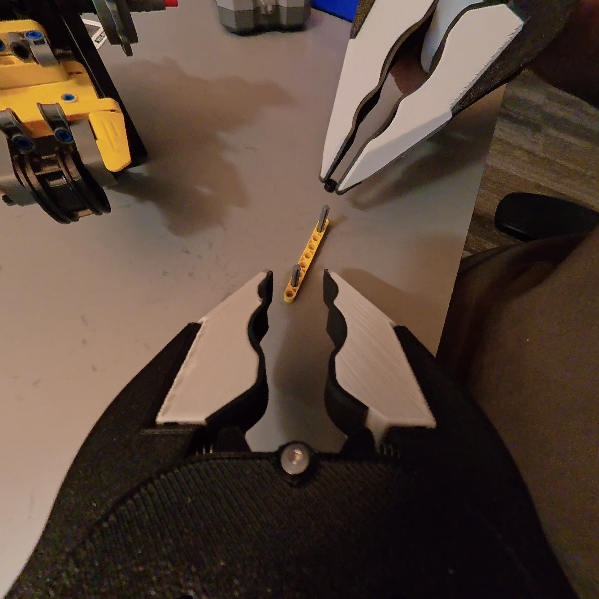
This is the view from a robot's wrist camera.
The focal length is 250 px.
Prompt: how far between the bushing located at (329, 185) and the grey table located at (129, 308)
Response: Roughly 14.8 centimeters.

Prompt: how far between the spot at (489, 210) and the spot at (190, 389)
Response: Roughly 155.9 centimeters.

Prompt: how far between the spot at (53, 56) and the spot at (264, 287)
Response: Roughly 13.9 centimeters.

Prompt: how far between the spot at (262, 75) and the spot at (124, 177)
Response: Roughly 17.8 centimeters.

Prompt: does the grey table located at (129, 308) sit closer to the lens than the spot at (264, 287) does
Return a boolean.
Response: False

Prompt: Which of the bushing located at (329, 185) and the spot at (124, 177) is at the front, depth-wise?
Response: The bushing located at (329, 185) is closer.

